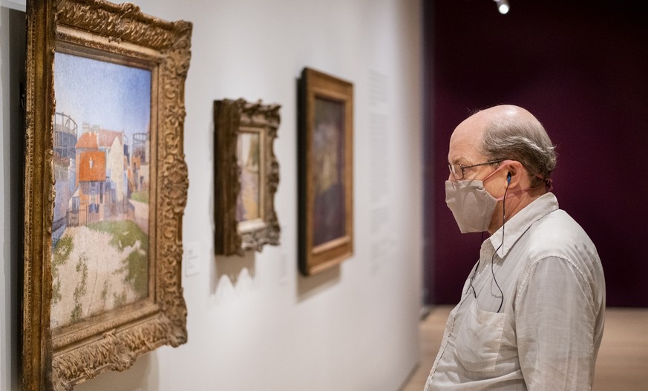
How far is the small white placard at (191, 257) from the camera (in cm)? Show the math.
Edge pixels: (192, 242), (192, 276)
Physical size ≈ 14.3 cm
Size in pixels = 276 - 242 = 34 px
Focal length ≈ 770 px
Depth = focal length · physical size / size in pixels = 770 · 14.3 / 34 = 323.9 cm
